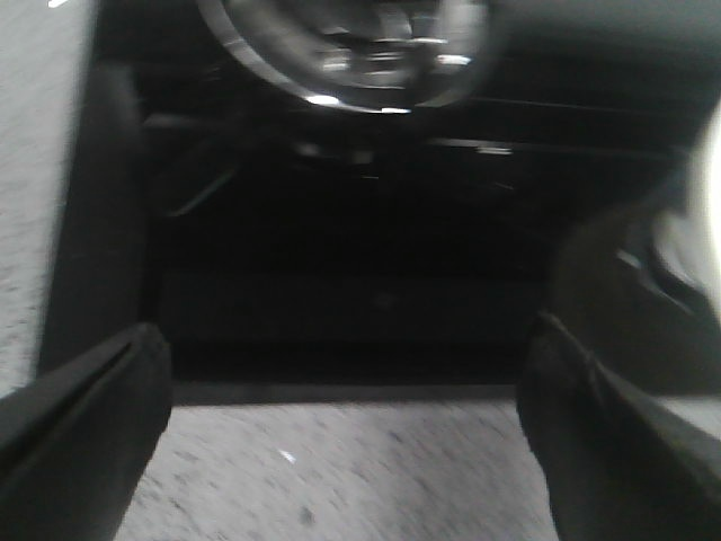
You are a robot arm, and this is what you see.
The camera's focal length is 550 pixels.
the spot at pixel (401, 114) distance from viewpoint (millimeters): 311
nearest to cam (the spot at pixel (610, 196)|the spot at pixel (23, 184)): spot at pixel (23, 184)
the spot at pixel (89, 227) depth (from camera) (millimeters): 250
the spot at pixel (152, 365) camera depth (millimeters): 93
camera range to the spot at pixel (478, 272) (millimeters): 281
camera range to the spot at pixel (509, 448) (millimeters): 253
